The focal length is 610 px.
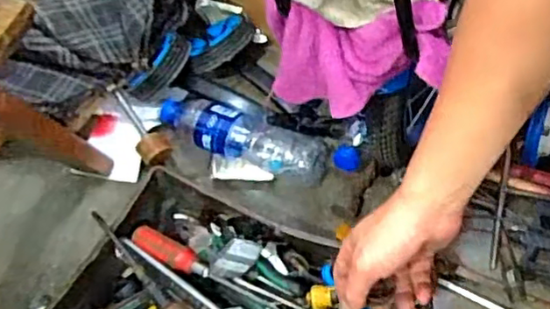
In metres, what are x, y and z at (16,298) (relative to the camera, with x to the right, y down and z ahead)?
(-0.298, 0.171, 0.841)

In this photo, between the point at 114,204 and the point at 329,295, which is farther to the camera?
the point at 114,204

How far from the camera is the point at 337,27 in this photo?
0.555m

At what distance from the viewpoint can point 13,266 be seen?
867 millimetres

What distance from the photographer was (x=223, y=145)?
0.838 m

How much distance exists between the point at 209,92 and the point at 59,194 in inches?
9.29

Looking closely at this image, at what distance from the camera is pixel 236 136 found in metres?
0.829

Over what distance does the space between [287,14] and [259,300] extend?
0.307 metres

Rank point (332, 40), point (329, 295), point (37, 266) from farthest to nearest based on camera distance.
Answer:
point (37, 266) > point (329, 295) > point (332, 40)

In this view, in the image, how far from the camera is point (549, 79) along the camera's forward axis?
40.1 centimetres

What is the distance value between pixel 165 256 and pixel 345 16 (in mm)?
333

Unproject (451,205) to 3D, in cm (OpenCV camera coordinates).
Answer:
(14.1, 4.1, 47.5)

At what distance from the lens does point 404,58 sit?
518 mm

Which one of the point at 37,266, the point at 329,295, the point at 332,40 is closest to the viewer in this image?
the point at 332,40

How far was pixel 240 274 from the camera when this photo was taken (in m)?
0.683

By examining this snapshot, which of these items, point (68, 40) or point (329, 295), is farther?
point (68, 40)

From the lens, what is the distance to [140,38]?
90.2 centimetres

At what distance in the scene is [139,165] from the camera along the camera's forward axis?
35.97 inches

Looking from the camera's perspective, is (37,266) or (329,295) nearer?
(329,295)

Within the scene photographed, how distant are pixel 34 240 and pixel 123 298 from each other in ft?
0.667

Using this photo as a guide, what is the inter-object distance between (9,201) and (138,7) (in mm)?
309

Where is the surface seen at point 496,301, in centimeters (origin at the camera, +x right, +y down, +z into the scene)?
(26.6, 17.9, 71.1)

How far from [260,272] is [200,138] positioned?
0.777 ft
